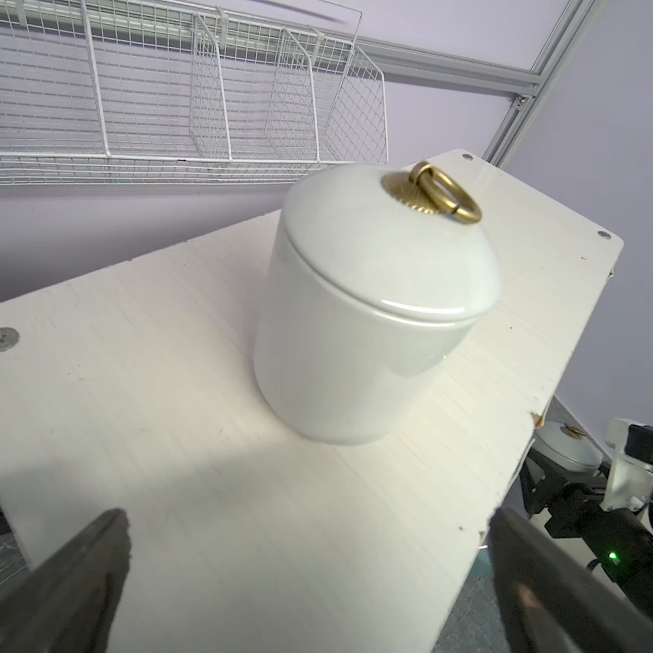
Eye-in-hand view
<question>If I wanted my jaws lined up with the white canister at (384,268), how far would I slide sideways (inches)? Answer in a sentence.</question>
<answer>I need to move sideways to line up with the white canister at (384,268), and the move is 0.9 inches to the right.</answer>
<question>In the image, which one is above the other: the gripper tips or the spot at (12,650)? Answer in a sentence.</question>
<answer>The gripper tips appear above the spot at (12,650) in the image.</answer>
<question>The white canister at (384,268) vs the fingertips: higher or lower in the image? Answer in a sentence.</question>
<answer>In the image, the white canister at (384,268) appears higher than the fingertips.</answer>
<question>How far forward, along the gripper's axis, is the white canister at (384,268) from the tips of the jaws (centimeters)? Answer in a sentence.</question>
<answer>Only counting the approach direction, the white canister at (384,268) is forward of the fingertip plane by 3.1 centimeters.</answer>
